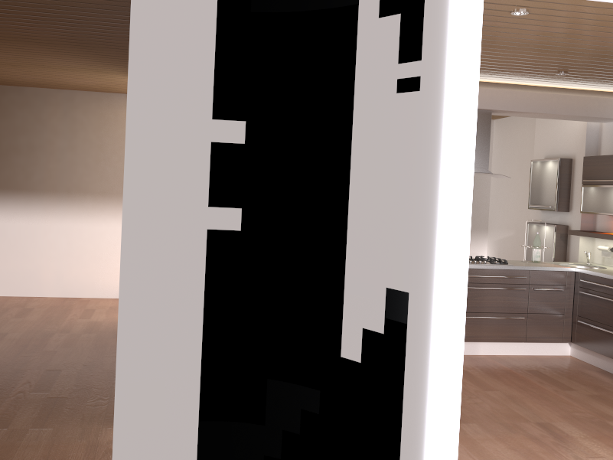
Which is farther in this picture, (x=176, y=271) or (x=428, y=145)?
(x=428, y=145)

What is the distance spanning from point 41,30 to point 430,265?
3843mm

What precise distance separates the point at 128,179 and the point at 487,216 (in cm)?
797

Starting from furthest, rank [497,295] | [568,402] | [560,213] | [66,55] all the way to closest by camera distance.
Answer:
[560,213] → [497,295] → [66,55] → [568,402]

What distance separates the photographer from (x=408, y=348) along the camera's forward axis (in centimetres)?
299

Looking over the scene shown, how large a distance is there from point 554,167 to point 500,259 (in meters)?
1.58

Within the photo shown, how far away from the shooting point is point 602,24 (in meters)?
4.37

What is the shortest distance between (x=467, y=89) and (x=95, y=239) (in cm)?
684

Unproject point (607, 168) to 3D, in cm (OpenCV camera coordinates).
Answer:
(299, -61, 685)

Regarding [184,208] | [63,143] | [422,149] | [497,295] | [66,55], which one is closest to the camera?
[184,208]

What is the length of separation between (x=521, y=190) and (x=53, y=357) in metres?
6.19

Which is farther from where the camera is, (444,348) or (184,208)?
(444,348)

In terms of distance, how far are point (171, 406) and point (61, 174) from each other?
260 inches

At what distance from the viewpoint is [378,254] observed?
2933 millimetres

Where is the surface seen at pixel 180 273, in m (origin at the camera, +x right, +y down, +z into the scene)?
(-0.51, 0.18, 2.77)

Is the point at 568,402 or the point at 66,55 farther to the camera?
the point at 66,55

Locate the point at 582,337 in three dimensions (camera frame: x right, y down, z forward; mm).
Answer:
(2697, 1052, 6761)

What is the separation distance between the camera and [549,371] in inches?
250

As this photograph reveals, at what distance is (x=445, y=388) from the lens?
3043 mm

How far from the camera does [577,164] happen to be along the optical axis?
25.0 feet

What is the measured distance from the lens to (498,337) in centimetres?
678

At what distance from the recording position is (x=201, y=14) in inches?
107

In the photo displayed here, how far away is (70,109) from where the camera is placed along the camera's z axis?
8658 mm
